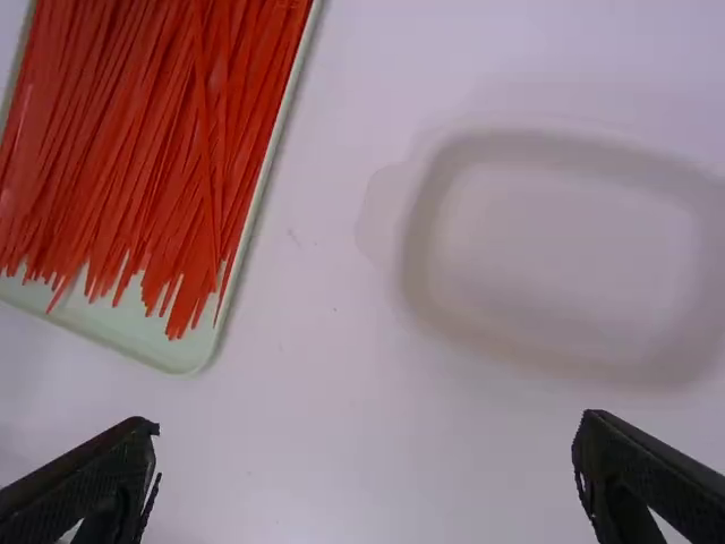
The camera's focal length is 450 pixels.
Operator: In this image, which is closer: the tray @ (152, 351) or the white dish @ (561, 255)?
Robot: The white dish.
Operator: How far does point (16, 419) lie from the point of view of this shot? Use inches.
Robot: 15.0 in.
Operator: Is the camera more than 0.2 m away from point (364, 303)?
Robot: Yes.
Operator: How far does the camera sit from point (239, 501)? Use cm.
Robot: 32.8 cm.
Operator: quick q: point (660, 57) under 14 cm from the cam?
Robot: No.
